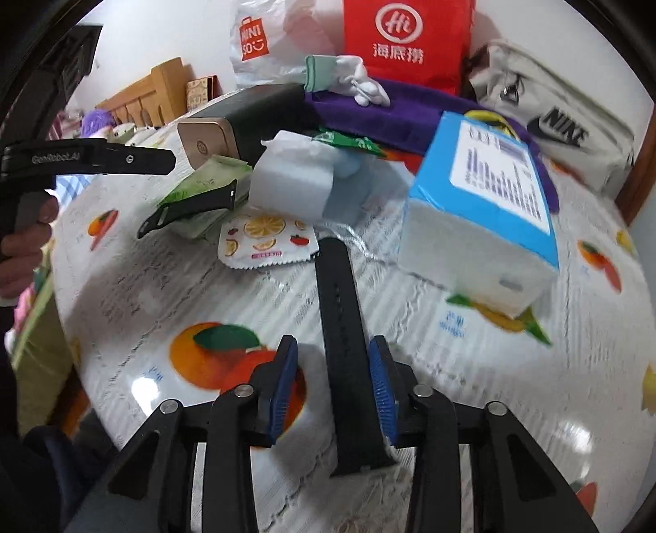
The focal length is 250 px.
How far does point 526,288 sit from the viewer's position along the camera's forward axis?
107 millimetres

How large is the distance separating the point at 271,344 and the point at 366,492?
91 millimetres

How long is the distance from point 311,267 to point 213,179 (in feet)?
0.365

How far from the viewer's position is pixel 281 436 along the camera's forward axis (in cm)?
10.1

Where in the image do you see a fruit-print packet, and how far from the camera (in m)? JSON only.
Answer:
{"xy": [267, 238], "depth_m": 0.161}

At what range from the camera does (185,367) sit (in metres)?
0.117

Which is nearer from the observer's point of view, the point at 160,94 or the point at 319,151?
the point at 319,151

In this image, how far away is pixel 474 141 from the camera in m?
0.142

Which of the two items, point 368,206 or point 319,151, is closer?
point 319,151

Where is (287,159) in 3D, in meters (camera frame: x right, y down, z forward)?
(-0.029, -0.075, 0.144)

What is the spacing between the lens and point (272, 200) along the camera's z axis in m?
0.156

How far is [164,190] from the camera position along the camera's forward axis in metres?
0.212

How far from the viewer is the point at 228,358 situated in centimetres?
12.2

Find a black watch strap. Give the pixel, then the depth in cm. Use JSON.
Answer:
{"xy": [345, 349], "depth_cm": 12.1}

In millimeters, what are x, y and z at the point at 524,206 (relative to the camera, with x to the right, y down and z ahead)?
(104, -40, 105)

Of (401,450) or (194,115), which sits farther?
(194,115)

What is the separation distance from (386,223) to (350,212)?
0.089ft

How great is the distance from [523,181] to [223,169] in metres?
0.223

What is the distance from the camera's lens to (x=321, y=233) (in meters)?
0.170
